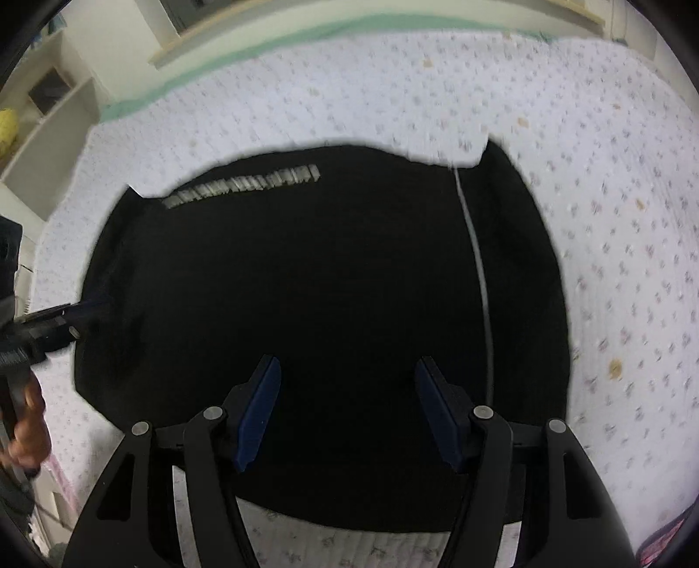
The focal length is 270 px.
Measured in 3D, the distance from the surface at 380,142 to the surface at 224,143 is 25.1 centimeters.
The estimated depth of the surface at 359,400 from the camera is 14.0 centimeters.
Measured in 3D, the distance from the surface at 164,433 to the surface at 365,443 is 10.4 centimeters.
